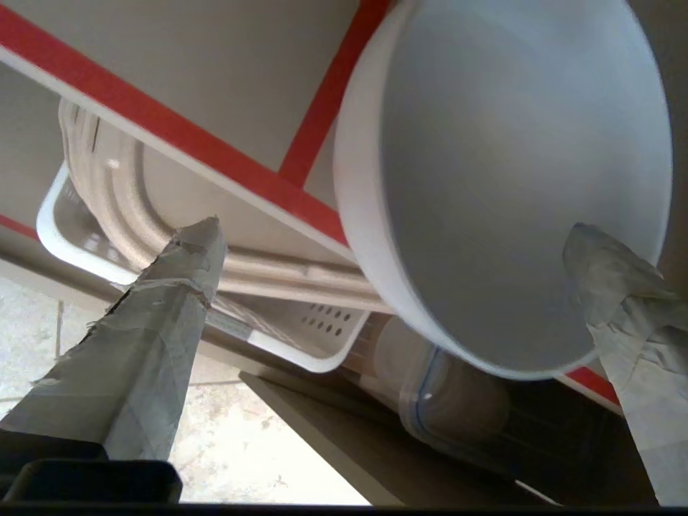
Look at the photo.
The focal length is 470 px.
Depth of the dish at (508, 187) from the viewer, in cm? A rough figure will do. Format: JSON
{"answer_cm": 16}
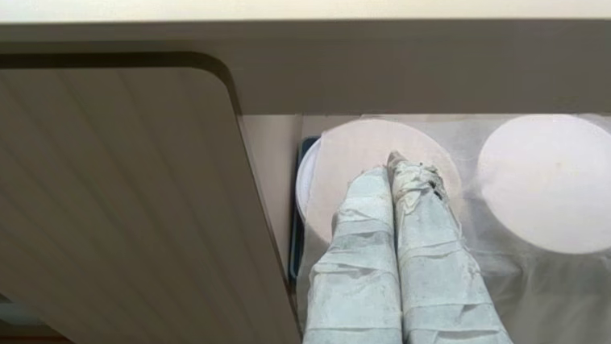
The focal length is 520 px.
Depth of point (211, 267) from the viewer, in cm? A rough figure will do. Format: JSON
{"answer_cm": 64}
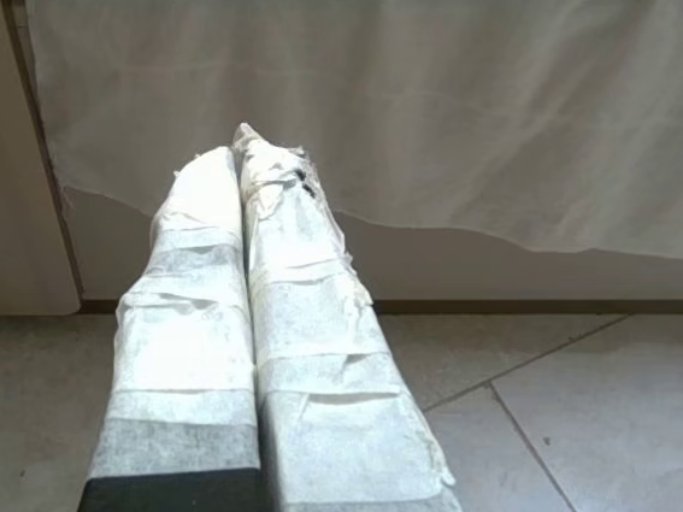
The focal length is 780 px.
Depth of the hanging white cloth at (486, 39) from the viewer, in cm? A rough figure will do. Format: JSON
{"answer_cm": 43}
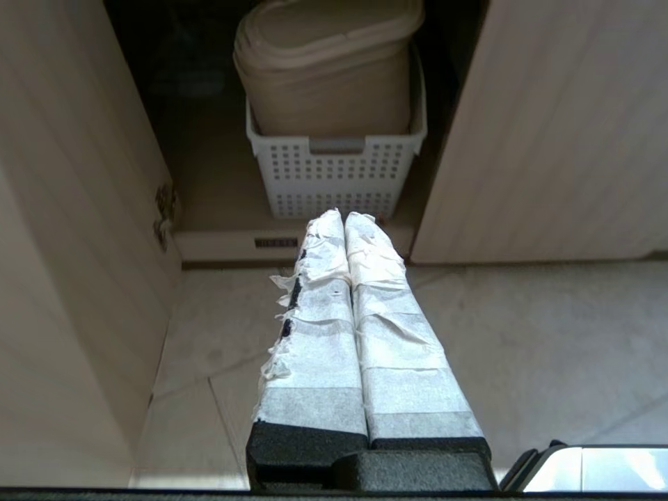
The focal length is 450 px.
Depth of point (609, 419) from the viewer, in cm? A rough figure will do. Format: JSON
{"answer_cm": 70}
